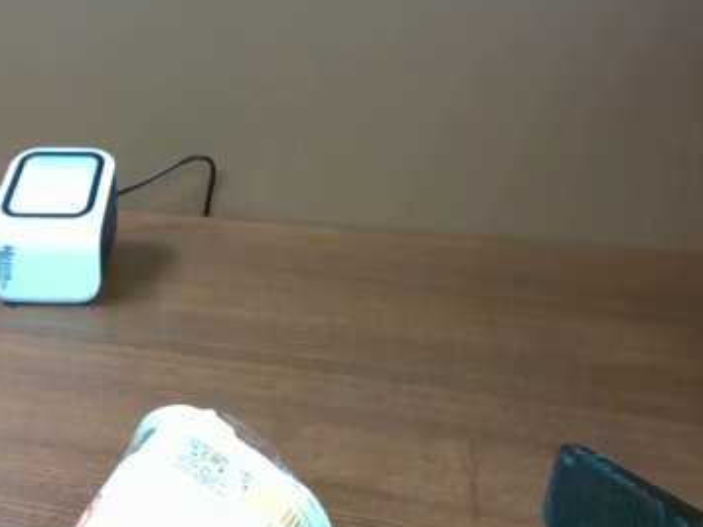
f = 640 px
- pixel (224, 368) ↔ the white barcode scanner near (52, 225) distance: 172 mm
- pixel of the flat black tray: no flat black tray in this image
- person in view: no
